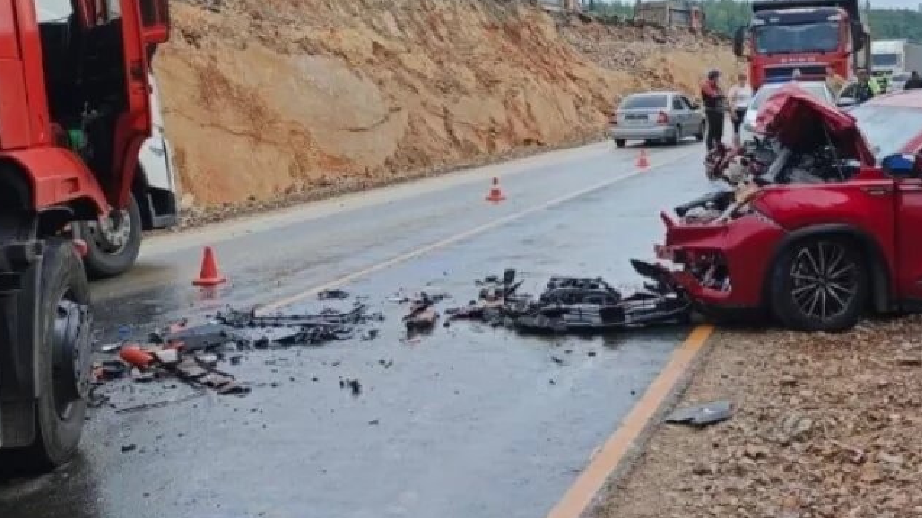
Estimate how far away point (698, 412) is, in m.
6.137
